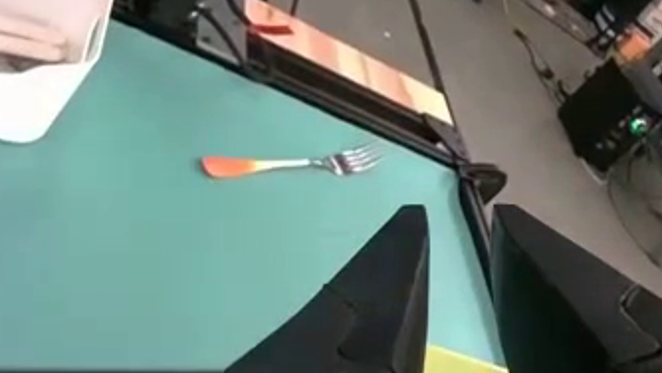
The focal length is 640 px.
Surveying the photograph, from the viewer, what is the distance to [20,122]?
1.436 ft

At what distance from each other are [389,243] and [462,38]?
3714 millimetres

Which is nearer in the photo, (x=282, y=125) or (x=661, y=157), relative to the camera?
(x=282, y=125)

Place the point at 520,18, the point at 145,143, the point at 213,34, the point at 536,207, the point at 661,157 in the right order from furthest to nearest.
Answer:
the point at 520,18
the point at 661,157
the point at 536,207
the point at 213,34
the point at 145,143

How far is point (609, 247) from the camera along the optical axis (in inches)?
114.82

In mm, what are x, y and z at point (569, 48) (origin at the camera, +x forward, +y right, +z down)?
(4709, 1830, -1054)

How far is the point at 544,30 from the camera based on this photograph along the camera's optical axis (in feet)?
15.318

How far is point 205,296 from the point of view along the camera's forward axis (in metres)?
0.454

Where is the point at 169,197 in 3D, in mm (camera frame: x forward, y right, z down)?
(492, -116, 7)

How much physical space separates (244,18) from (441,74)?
2.573 m

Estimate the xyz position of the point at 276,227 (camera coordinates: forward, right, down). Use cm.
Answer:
(53.4, -4.2, 3.1)

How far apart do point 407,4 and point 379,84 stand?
9.310 feet

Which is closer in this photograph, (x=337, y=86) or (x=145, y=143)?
(x=145, y=143)

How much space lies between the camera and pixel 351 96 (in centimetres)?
72.3

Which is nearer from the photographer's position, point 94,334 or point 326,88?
point 94,334

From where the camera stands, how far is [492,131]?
302.2cm

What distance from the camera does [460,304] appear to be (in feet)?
1.970

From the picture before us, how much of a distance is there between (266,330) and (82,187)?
157 mm

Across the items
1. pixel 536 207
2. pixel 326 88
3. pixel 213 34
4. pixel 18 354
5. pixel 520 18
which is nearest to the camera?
pixel 18 354

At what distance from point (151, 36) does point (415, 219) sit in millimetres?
552

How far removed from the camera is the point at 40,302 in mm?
390

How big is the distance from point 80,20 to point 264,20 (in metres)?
0.250

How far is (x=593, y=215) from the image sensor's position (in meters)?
3.051
